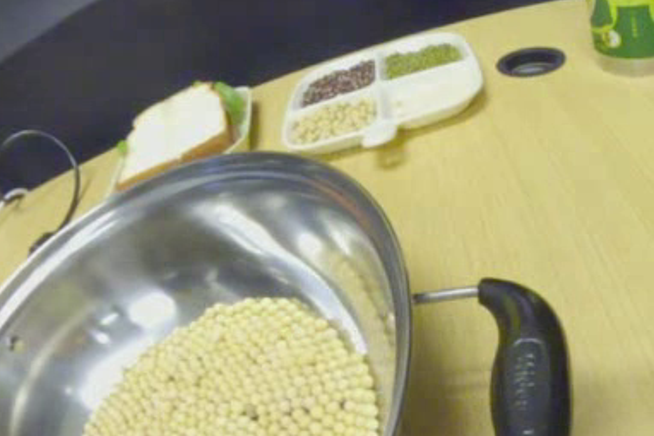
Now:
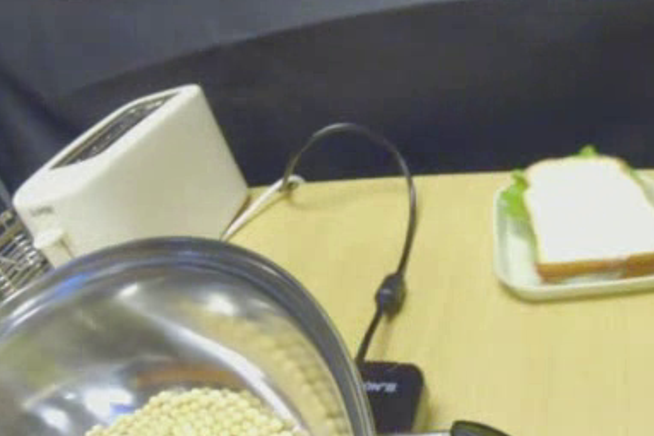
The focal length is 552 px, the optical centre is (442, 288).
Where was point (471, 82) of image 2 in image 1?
[124, 65]
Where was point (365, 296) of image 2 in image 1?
hidden
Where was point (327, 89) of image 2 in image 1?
[26, 110]
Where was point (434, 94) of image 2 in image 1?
[100, 86]
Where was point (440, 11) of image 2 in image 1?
[81, 17]
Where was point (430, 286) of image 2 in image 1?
hidden
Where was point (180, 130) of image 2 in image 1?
out of view
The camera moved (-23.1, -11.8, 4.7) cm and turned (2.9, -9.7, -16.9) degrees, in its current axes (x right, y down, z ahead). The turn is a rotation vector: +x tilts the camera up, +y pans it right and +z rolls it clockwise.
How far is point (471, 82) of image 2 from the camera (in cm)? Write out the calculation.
In image 1: (124, 65)
Lens distortion: too large to triangulate
Depth: about 58.7 cm
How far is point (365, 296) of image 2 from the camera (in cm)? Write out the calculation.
In image 1: hidden, so can't triangulate
Depth: about 44.7 cm
